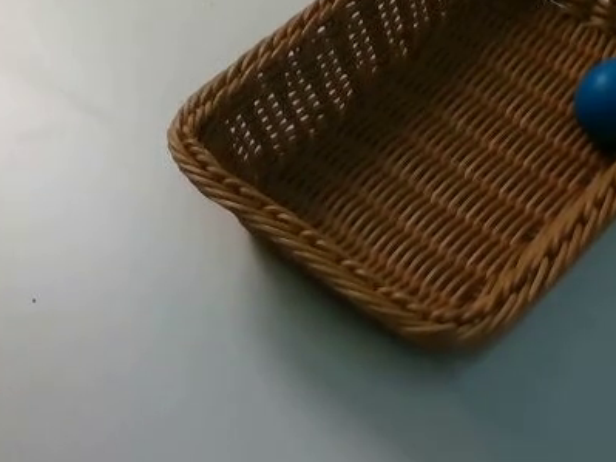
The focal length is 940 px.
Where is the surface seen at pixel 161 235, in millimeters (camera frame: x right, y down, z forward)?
(-78, 2, 498)

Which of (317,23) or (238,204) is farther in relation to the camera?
(317,23)

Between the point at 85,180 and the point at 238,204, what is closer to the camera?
the point at 238,204

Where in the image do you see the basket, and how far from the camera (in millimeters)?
(317, 260), 407 millimeters

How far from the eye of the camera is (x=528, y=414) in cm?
42.7

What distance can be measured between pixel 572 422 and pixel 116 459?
20.7 cm

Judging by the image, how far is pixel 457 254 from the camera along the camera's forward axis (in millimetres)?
476

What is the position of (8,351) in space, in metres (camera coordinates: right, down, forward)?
(-0.146, 0.059, 0.457)

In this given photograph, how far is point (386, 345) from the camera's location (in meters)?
0.45

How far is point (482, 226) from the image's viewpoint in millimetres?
487

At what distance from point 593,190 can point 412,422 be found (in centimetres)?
13.3

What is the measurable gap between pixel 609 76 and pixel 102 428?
1.019 ft

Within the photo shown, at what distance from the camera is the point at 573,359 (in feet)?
1.46

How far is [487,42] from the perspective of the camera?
1.880 ft

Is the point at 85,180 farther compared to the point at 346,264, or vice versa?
the point at 85,180

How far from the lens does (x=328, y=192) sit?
505mm

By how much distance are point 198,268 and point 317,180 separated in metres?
0.08

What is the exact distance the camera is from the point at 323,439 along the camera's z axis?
0.42m
